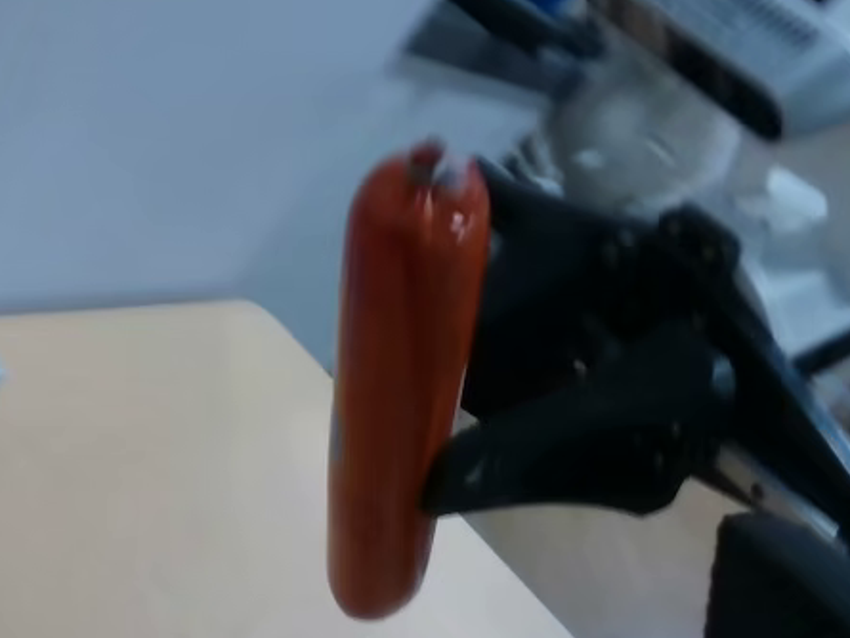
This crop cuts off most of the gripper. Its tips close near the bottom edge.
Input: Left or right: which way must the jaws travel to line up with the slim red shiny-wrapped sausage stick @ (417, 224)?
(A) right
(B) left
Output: (A)
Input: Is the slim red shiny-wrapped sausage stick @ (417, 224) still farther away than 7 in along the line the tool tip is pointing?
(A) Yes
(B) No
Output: (B)
